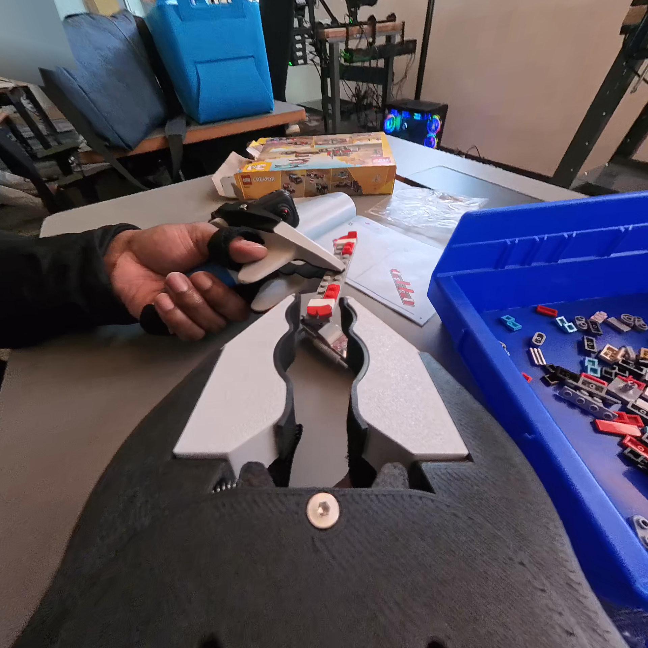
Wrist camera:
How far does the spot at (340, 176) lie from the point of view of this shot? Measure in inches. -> about 17.6 inches
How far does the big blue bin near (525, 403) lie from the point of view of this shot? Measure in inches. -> about 6.0 inches
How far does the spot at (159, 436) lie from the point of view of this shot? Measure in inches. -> about 2.6 inches
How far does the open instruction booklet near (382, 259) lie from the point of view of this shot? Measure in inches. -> about 13.4 inches
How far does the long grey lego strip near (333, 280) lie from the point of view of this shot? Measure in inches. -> about 7.5 inches
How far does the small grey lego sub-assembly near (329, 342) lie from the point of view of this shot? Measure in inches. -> about 9.2 inches
